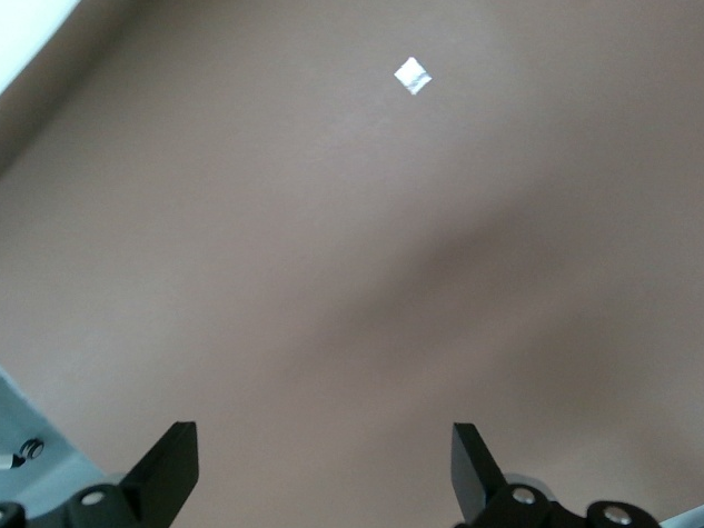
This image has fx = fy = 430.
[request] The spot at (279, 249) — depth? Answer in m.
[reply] 0.514 meters
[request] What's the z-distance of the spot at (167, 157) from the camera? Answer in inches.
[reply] 19.6 inches
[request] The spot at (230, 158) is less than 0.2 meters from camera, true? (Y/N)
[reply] N
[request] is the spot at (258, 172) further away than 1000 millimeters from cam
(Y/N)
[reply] N
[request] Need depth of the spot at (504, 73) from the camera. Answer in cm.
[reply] 43.7 centimeters
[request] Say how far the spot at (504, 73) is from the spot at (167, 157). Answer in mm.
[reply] 380 millimeters
